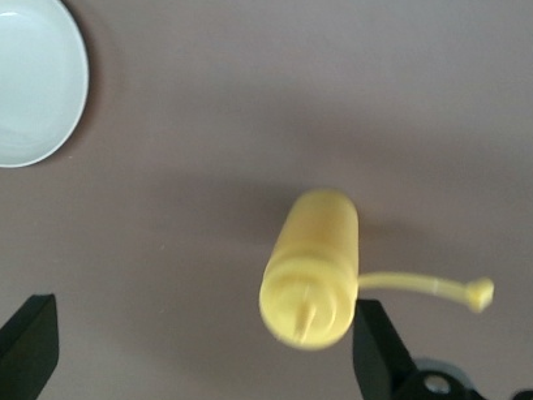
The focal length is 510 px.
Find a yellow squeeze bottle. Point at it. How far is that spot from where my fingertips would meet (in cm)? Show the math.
Where the fingertips would meet: at (210, 310), depth: about 16.4 cm
Yellow squeeze bottle: at (310, 278), depth: about 31.8 cm
Ahead = object depth - fingertip depth = 31.8 - 16.4 = 15.4 cm
Right of the fingertips: about 5.3 cm
Down from the fingertips: about 3.5 cm
Total distance = sqrt(ahead^2 + right^2 + down^2) = sqrt(15.4^2 + 5.3^2 + 3.5^2) = 16.7 cm
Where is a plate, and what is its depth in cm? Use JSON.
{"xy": [0, 50], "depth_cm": 52.3}
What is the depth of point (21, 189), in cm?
55.1
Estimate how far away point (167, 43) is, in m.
0.487
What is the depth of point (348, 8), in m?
0.445
